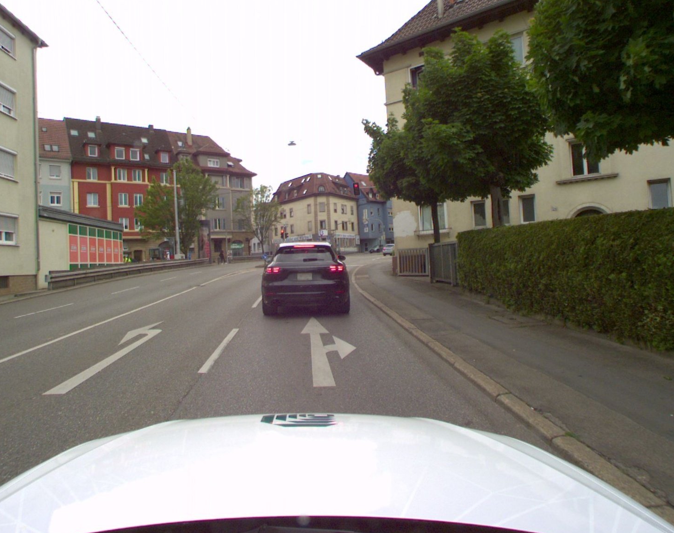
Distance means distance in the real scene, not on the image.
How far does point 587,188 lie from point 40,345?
16593mm

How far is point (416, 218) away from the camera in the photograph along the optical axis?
19252 millimetres

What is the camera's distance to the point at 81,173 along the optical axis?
5463 centimetres

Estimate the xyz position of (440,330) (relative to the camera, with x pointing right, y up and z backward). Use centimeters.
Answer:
(166, -103, -770)

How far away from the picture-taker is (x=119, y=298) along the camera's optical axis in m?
14.8

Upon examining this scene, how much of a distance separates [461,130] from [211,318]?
20.9ft

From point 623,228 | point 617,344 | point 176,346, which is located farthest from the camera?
point 176,346

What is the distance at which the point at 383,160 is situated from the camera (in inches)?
540

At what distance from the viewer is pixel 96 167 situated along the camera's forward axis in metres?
55.9

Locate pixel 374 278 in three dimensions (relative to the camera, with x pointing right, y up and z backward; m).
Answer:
(1.45, -0.46, -19.03)

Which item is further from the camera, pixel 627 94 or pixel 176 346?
pixel 176 346

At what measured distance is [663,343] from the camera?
211 inches

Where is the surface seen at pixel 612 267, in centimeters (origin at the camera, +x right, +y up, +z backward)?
(328, 0, -583)

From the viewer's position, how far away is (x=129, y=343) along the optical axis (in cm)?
717

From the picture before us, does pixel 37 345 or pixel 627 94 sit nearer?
pixel 627 94

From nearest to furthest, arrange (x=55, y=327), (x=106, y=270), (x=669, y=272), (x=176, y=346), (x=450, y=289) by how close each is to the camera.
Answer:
(x=669, y=272), (x=176, y=346), (x=55, y=327), (x=450, y=289), (x=106, y=270)

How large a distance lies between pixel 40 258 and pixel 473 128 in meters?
21.2

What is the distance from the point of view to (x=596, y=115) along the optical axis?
5.08m

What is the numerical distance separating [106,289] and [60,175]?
43.4 meters

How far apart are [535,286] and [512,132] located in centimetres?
315

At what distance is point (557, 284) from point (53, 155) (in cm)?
6155

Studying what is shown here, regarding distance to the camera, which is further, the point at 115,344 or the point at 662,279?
the point at 115,344

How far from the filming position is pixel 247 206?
65.7m
